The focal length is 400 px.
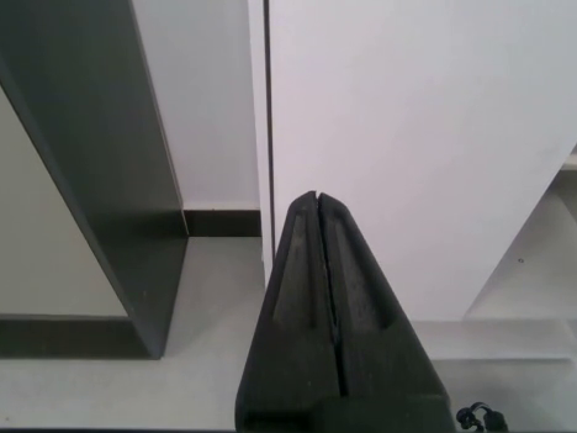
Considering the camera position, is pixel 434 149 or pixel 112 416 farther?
pixel 112 416

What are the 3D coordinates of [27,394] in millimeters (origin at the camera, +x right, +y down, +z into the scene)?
(-392, 266, 596)

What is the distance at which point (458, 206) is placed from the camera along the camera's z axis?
368 millimetres

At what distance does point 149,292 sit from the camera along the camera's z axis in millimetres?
571

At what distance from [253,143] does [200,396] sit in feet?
1.295

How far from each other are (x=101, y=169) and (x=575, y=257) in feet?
2.112

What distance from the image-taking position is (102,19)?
0.421 meters

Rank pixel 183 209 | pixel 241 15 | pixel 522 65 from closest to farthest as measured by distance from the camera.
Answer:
1. pixel 522 65
2. pixel 241 15
3. pixel 183 209

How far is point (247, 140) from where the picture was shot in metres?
0.646

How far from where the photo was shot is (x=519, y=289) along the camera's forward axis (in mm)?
560

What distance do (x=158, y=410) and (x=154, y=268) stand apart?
207mm

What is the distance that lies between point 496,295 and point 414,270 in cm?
19.2

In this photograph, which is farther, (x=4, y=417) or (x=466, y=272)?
(x=4, y=417)

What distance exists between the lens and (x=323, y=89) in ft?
0.939

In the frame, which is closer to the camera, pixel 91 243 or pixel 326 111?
pixel 326 111

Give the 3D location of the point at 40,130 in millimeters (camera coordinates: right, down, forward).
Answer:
(-197, -68, 318)

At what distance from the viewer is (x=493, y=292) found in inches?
21.92

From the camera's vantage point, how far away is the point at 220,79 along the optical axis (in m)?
0.572

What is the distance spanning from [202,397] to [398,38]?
1.794ft

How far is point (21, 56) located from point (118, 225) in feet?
0.704

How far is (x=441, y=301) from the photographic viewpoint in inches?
19.23

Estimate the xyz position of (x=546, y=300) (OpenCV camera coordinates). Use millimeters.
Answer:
(348, 113, 548)

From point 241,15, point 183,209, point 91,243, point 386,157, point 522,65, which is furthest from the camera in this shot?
point 183,209
